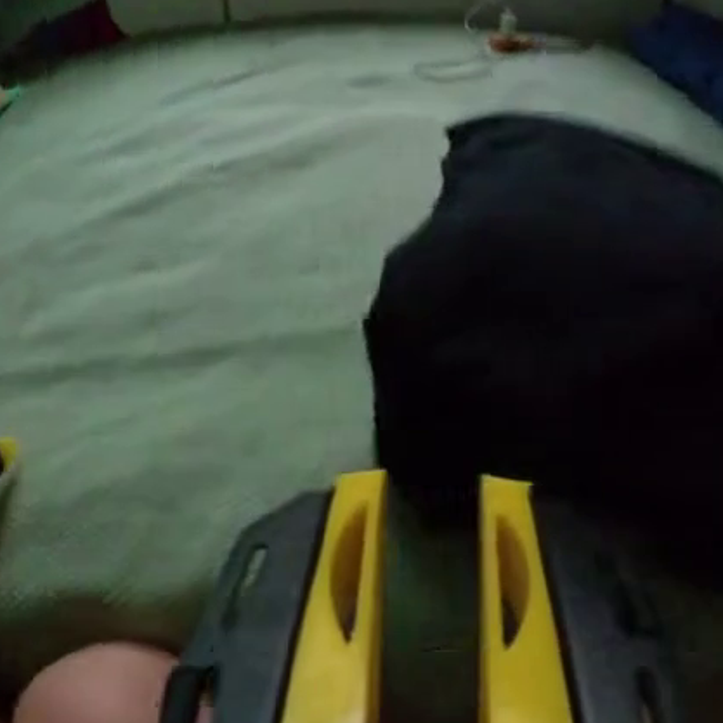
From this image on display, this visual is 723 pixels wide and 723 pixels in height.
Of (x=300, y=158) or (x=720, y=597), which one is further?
(x=300, y=158)

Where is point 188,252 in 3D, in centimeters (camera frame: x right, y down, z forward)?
(-18.5, -12.2, 52.0)

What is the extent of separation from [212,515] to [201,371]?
13.3 centimetres

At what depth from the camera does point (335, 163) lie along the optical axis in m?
0.629

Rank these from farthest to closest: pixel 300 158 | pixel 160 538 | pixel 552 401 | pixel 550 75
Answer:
pixel 550 75
pixel 300 158
pixel 160 538
pixel 552 401

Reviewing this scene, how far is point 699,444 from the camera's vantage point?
0.229 meters

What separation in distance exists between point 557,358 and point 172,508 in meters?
0.271

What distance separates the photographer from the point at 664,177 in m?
0.354

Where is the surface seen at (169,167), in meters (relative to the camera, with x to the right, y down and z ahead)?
(-0.271, -0.281, 0.663)

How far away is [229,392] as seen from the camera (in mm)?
387

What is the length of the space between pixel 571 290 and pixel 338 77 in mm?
868

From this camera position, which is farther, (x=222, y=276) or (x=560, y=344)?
(x=222, y=276)

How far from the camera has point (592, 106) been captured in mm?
853

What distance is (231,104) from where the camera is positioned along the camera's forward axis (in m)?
0.842

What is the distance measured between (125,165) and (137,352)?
0.420 meters

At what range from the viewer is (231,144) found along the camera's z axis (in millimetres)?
698

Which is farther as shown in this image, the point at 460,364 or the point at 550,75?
the point at 550,75

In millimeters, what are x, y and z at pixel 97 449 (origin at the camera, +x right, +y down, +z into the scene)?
(-212, 59, 363)

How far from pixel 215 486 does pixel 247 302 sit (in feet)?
0.608

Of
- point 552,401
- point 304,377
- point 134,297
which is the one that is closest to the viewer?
point 552,401

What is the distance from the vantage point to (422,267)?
29.4cm

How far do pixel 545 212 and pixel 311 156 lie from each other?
43.1cm

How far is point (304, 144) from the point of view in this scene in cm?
67.6
